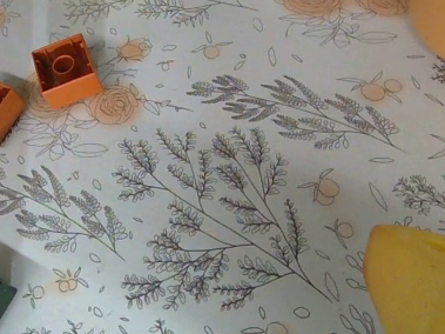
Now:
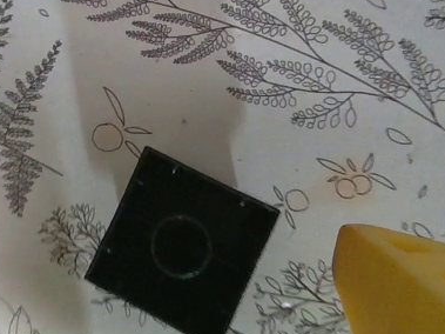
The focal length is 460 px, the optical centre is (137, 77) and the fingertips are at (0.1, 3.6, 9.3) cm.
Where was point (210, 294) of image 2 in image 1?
out of view
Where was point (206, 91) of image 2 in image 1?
[6, 230]
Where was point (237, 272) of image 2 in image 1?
out of view
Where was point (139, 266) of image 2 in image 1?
out of view
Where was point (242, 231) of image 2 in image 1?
out of view
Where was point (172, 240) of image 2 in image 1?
out of view
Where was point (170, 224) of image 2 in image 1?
out of view
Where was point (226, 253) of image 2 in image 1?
out of view
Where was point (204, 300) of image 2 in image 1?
out of view
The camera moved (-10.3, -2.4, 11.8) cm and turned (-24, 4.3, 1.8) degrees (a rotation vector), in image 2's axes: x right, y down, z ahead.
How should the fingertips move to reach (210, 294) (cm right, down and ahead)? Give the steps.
In image 1: out of view, so can't triangulate
Depth ≈ 9.5 cm
Right of the camera = (x - centre x) × depth / focal length = (210 - 137) × 9.5 / 460 = 1.5 cm
Down from the camera = (y - centre y) × depth / focal length = (294 - 77) × 9.5 / 460 = 4.5 cm
Offset = (right, down, depth) - fingertips = (1.5, 4.5, 9.5) - (0.1, 3.6, 9.3) = (1.4, 0.9, 0.2) cm
Between the fingers? yes
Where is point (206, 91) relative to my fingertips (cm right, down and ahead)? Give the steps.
In image 1: (6, 230)
Lens distortion: small
With the camera's turn undone = (6, 230) rotated by (24, -4.3, -1.8) degrees = (-23, 37)
Disparity in x = -23 - 206 = -229 px
Pixels from centre = -23 - 137 = -160 px
Depth = (focal length × move right - pixels from centre × move ahead) / disparity = (460 × (-10.3) - (-160) × 11.8) / (-229) = (-4738 - (-1888)) / (-229) = -2850 / (-229) = 12.4 cm
Right of the camera = (x - centre x) × depth / focal length = (206 - 137) × 12.4 / 460 = 1.9 cm
Down from the camera = (y - centre y) × depth / focal length = (91 - 77) × 12.4 / 460 = 0.4 cm
Offset = (right, down, depth) - fingertips = (1.9, 0.4, 12.4) - (0.1, 3.6, 9.3) = (1.8, -3.2, 3.1) cm
Between the fingers? no
